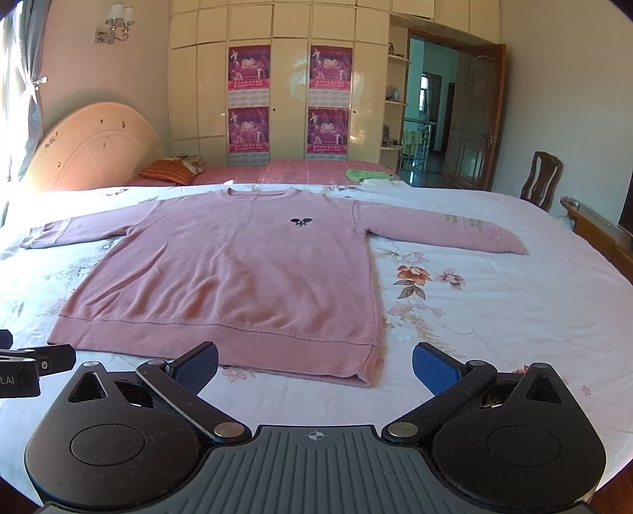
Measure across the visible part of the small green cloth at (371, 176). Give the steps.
Actual size ≈ 30.3 cm
Edges: (345, 175), (393, 178)
Apparent size = √((393 − 345)² + (178 − 175)²) = 48 px
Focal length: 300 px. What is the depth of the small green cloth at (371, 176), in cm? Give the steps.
Depth = focal length × actual size ÷ apparent size = 300 × 30.3 ÷ 48 = 189.4 cm
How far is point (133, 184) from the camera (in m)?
1.634
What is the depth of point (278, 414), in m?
0.246
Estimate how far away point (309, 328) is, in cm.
33.8
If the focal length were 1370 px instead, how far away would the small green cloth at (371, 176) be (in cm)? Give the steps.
Depth = focal length × actual size ÷ apparent size = 1370 × 30.3 ÷ 48 = 864.8 cm
